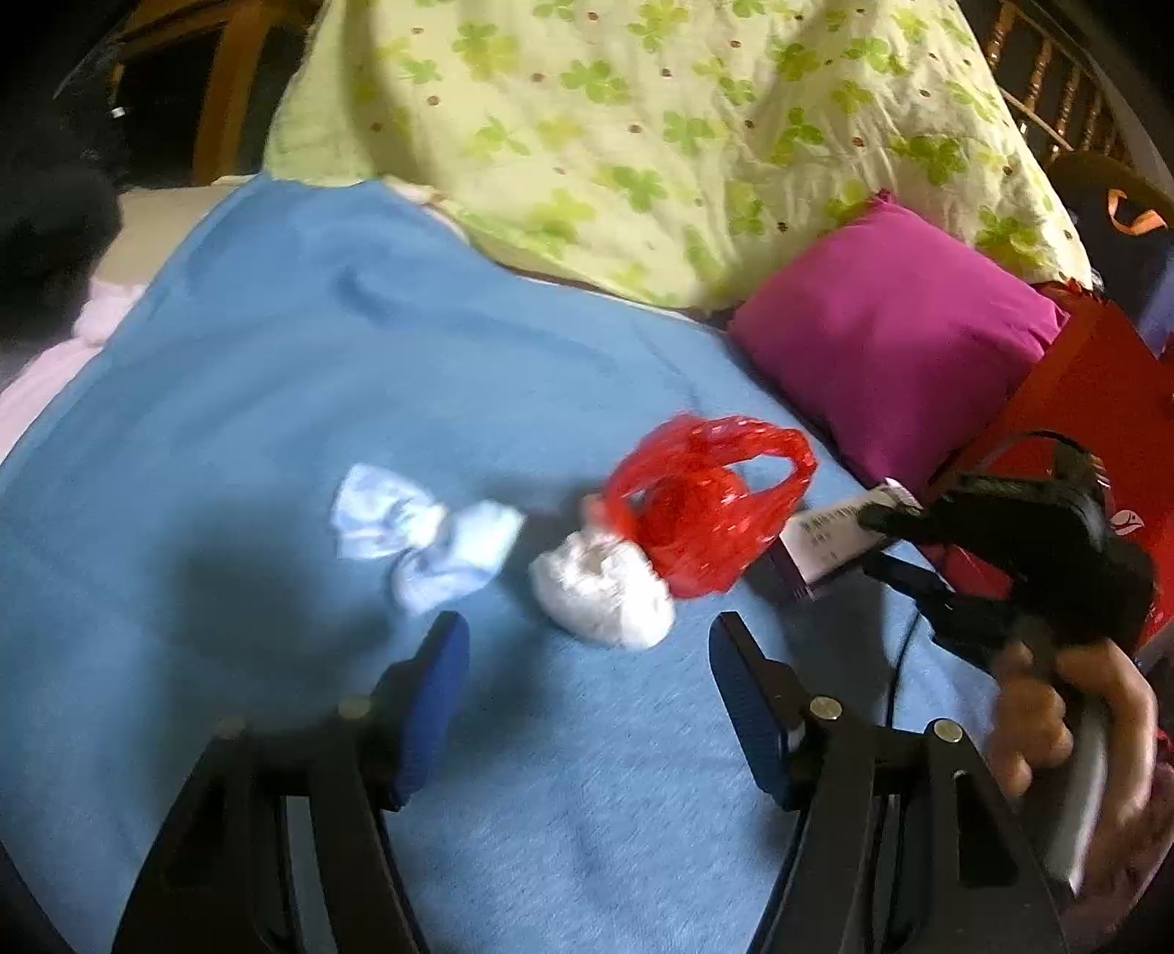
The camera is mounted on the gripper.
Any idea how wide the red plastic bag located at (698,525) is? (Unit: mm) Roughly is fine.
About 68 mm

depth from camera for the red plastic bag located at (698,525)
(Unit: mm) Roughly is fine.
About 162 mm

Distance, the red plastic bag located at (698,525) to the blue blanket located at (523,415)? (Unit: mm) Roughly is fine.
About 156 mm

